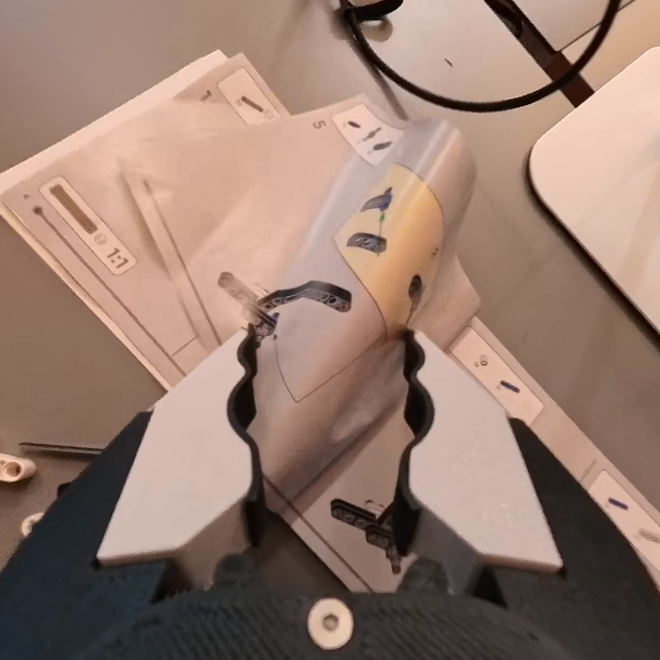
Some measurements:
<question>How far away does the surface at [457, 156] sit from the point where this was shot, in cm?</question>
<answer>14.9 centimetres</answer>
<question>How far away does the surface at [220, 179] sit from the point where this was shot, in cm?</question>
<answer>17.3 centimetres</answer>
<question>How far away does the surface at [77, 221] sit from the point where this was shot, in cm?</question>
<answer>16.1 centimetres</answer>
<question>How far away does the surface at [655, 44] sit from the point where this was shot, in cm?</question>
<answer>26.2 centimetres</answer>
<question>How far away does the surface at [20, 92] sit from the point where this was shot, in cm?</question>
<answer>17.5 centimetres</answer>
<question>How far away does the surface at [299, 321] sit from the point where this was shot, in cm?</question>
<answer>13.8 centimetres</answer>
